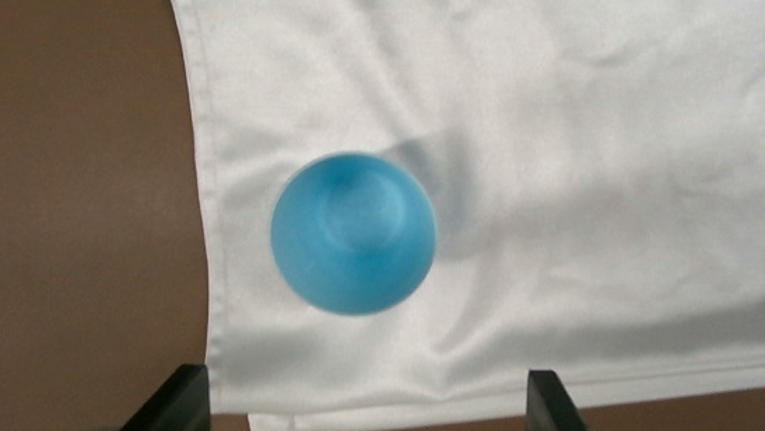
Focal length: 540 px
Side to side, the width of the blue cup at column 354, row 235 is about 7.9 cm.
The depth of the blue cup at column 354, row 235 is 25.4 cm.
